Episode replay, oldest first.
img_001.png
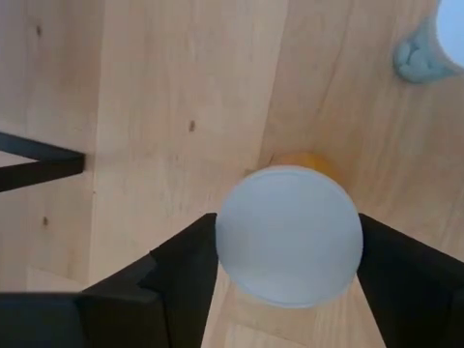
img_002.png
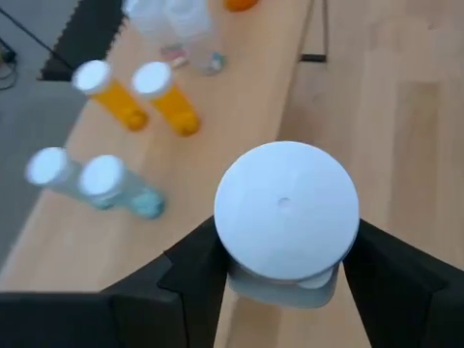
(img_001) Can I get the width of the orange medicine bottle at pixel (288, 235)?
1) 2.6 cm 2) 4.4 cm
2
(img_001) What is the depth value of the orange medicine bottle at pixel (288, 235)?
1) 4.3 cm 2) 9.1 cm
2
